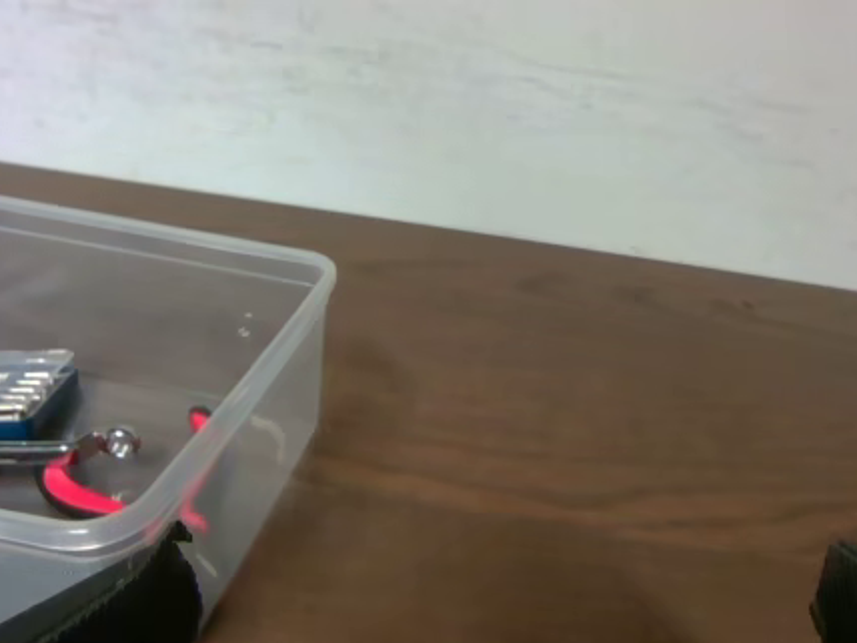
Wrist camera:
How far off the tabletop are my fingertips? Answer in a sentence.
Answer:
The tips are 16.2 cm up.
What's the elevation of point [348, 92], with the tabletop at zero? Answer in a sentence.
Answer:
It's 11.3 cm up.
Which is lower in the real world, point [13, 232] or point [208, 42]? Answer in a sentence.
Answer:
It's point [13, 232].
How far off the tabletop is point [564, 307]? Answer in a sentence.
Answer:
Its height is 0.0 cm.
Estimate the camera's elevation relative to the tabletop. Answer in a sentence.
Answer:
The camera is at 24.3 cm.
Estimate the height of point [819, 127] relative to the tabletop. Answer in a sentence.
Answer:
Its height is 14.3 cm.
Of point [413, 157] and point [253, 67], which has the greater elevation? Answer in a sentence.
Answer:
It's point [253, 67].
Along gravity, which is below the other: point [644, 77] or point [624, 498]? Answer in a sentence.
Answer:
Point [624, 498] is lower.
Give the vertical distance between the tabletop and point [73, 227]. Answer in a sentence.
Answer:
It's 8.3 cm up.
